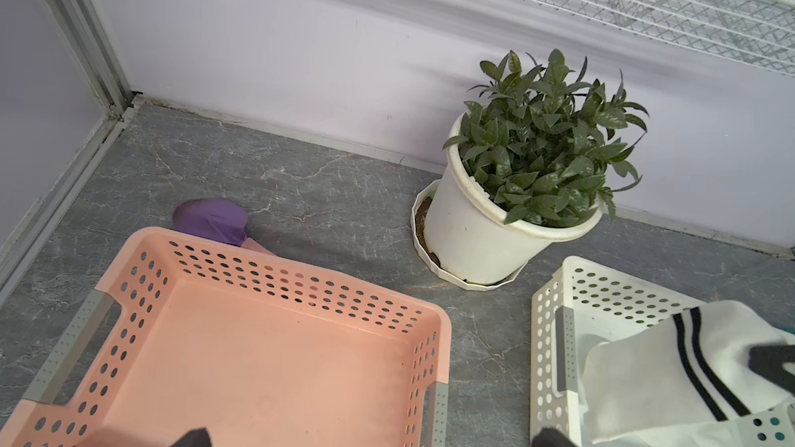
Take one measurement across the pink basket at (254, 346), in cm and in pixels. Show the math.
Physical size ≈ 30.3 cm
Opposite edges: (33, 382), (444, 413)
Size in pixels = sqrt((444 - 33)^2 + (413 - 382)^2) = 412 px
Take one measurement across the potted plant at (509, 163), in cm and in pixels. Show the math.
Physical size ≈ 16.8 cm
Opposite edges: (450, 136), (614, 210)
Size in pixels = sqrt((614 - 450)^2 + (210 - 136)^2) = 180 px
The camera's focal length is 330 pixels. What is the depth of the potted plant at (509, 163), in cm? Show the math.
Distance = focal length * physical size / size in pixels = 330 * 16.8 / 180 = 30.8 cm
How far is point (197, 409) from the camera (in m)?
0.31
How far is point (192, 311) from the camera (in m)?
0.35
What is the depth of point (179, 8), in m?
0.40
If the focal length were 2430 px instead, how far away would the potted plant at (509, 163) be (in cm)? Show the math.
Distance = focal length * physical size / size in pixels = 2430 * 16.8 / 180 = 226.8 cm
